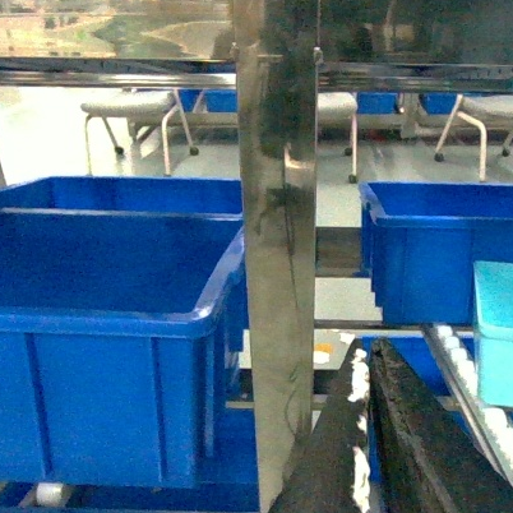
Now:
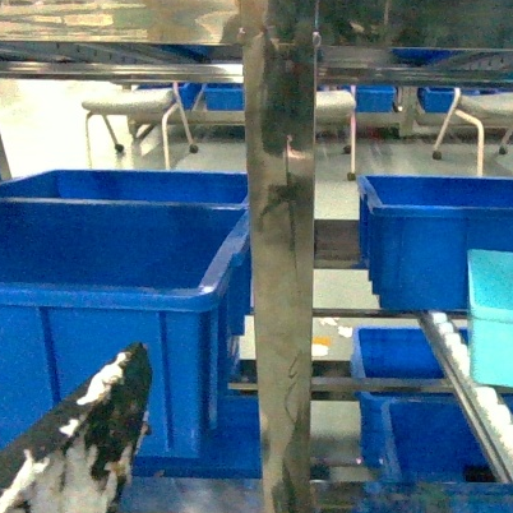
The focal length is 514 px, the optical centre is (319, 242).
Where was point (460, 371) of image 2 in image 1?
[466, 390]
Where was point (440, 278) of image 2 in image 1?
[446, 291]
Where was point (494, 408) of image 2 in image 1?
[503, 432]
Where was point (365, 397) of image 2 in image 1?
hidden
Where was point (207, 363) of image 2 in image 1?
[203, 389]
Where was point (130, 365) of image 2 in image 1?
on the gripper
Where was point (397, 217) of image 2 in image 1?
[401, 228]
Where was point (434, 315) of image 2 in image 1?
[439, 329]
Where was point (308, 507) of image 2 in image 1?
out of view
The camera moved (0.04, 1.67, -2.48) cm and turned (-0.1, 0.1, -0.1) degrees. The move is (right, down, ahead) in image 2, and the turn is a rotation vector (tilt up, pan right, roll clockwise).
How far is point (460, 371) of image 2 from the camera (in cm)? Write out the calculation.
Match in image 1: (466, 390)
Lens distortion: small
Without the rotation = (466, 390) rotated by (0.1, -0.1, 0.1) degrees = (465, 389)
Shift in y = 389 - 371 = 18 px
Pixels from centre = 389 - 242 = 147 px
Depth = (focal length * move down - pixels from centre * move ahead) / shift = (514 * 1.67 - 147 * (-2.48)) / 18 = (858.38 - (-364.56)) / 18 = 1222.94 / 18 = 67.9 cm
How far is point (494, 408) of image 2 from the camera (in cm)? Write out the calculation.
Match in image 1: (503, 432)
Lens distortion: small
Without the rotation = (503, 432) rotated by (0.1, -0.1, 0.1) degrees = (502, 431)
Shift in y = 431 - 408 = 23 px
Pixels from centre = 431 - 242 = 189 px
Depth = (focal length * move down - pixels from centre * move ahead) / shift = (514 * 1.67 - 189 * (-2.48)) / 23 = (858.38 - (-468.72)) / 23 = 1327.1 / 23 = 57.7 cm
